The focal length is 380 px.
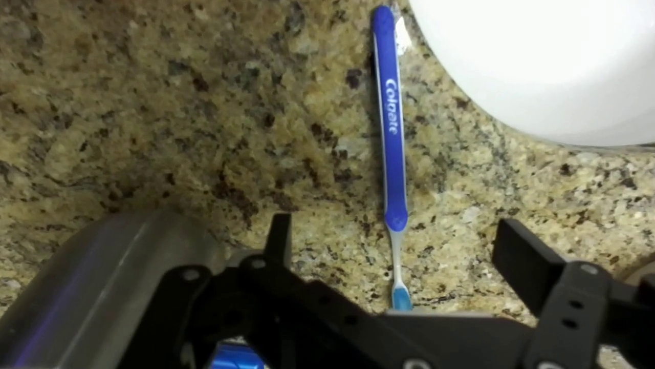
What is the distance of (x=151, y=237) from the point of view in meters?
0.18

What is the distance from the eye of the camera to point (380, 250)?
223 mm

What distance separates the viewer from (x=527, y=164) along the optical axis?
0.661 ft

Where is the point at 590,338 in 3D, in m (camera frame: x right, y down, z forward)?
(0.056, 0.032, 0.080)

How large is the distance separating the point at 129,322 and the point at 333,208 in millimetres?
110

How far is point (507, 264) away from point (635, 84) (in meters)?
0.12

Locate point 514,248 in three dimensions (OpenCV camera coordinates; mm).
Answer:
(72, 24, 145)

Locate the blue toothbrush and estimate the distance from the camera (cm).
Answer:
[391, 134], 17.7 cm

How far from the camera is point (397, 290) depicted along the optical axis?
0.758 ft

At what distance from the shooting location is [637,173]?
8.18 inches

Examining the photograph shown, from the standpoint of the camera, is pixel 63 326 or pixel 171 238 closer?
pixel 63 326

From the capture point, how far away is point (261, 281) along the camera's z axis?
10.7cm

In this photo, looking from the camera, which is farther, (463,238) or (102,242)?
(463,238)

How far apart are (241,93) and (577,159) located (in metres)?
0.18

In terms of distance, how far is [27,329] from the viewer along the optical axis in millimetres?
132

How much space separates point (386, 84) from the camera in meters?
0.17

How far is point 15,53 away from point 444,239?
0.23m

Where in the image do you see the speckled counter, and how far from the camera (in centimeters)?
(230, 118), 18.4 centimeters
